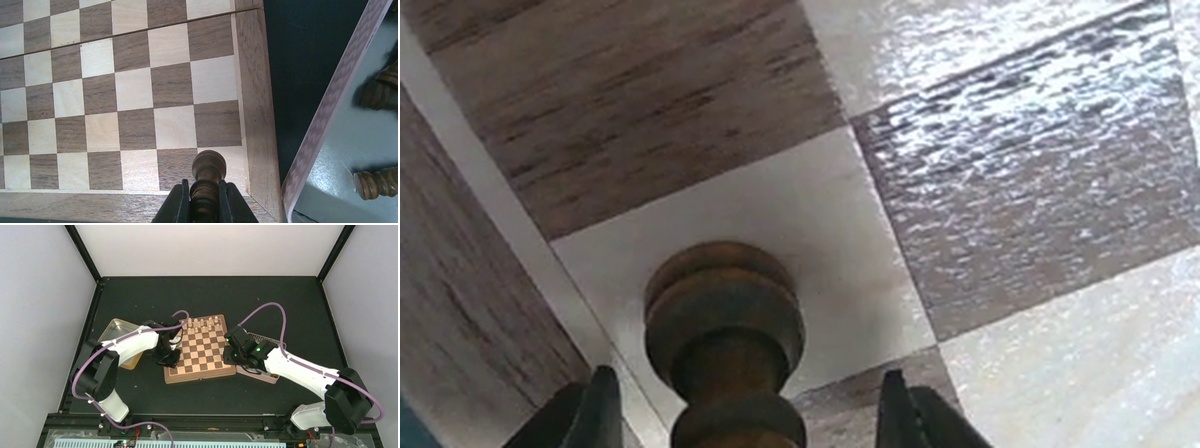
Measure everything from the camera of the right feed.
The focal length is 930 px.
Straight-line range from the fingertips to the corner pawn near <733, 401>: 22 millimeters.
